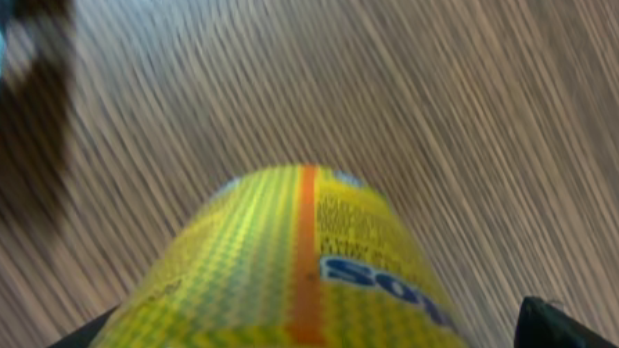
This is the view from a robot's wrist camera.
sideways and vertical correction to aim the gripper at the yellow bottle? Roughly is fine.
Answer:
1 cm to the left, 3 cm up
